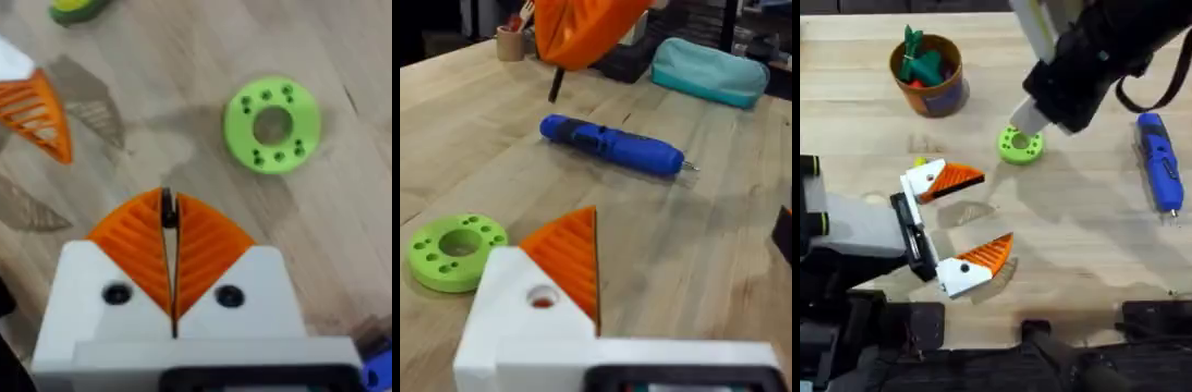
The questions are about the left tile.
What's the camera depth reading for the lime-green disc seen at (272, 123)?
384 millimeters.
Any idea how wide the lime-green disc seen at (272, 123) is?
87 millimeters.
